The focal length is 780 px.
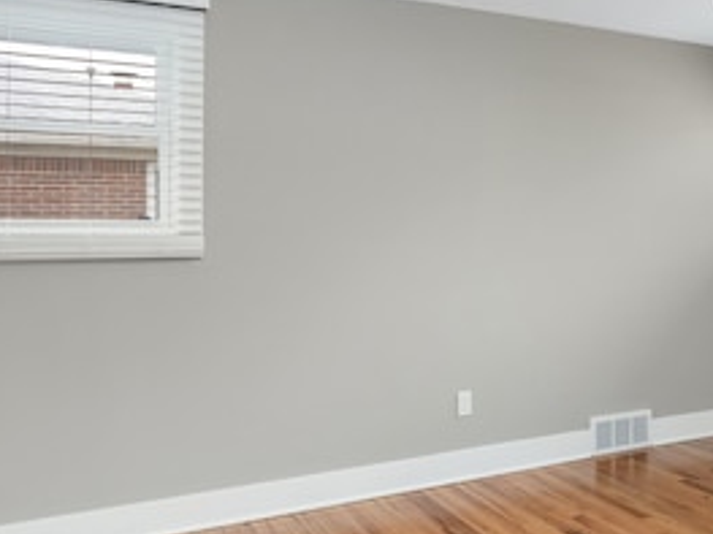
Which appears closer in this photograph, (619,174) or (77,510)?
(77,510)

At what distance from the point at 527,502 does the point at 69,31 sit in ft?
8.88

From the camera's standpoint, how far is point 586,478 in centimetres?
374

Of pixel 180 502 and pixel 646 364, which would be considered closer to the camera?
pixel 180 502

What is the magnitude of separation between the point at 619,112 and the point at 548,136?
19.1 inches

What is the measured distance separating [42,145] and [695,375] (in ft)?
11.4

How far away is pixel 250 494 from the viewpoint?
11.7 ft

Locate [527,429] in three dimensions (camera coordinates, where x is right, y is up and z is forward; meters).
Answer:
(0.90, -0.85, 3.99)

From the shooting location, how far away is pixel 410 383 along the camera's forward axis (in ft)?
12.5

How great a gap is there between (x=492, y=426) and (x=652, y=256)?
4.42 feet

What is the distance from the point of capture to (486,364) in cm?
392

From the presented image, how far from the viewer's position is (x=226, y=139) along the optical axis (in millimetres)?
3554

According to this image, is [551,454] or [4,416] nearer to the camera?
[4,416]

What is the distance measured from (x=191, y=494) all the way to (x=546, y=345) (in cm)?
180

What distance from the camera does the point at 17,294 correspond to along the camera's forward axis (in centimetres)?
336

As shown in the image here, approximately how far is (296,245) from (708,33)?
256 cm

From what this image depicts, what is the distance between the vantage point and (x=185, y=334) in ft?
11.6

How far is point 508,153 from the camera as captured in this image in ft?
13.0

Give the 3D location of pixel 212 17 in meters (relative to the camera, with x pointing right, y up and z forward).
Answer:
(-0.56, 1.06, 3.54)

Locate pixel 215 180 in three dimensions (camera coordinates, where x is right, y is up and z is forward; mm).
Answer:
(-551, 372, 3550)

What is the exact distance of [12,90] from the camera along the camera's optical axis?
334 centimetres
